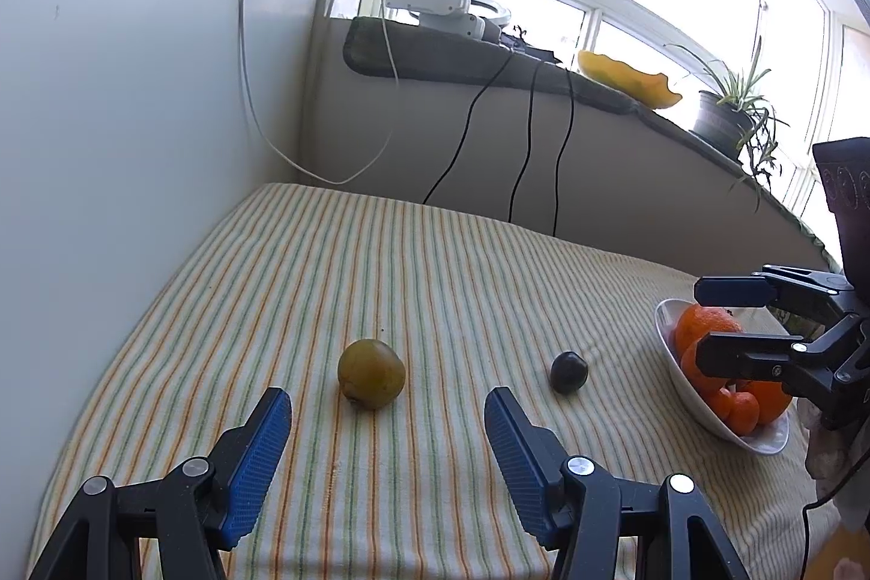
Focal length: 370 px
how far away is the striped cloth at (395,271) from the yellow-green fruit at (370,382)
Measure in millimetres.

121 mm

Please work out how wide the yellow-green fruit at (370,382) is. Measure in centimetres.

3.4 cm

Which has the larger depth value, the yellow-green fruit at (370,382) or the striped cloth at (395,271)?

the striped cloth

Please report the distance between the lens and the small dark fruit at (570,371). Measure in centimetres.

20.2 cm

